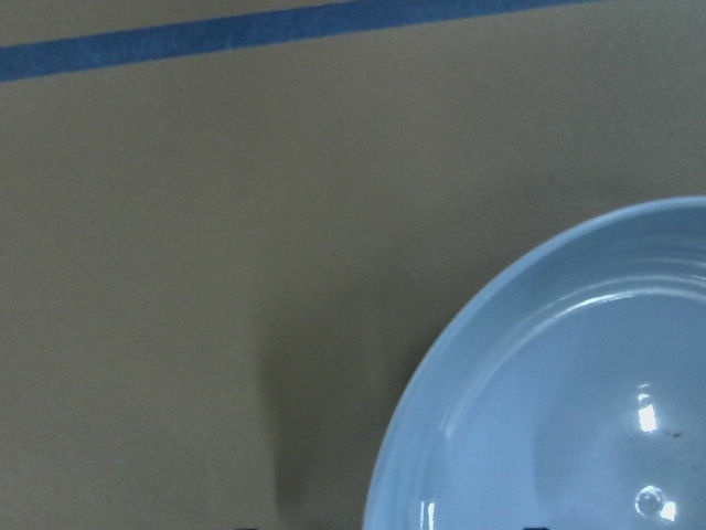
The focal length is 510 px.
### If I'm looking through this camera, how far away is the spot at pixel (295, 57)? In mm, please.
160 millimeters

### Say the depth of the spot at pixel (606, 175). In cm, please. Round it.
17 centimeters

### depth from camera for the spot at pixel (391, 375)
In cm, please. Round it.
17 centimeters

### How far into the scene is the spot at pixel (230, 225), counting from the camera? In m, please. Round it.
0.16 meters

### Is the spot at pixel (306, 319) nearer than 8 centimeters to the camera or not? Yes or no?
no

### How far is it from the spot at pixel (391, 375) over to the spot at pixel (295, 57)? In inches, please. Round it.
4 inches

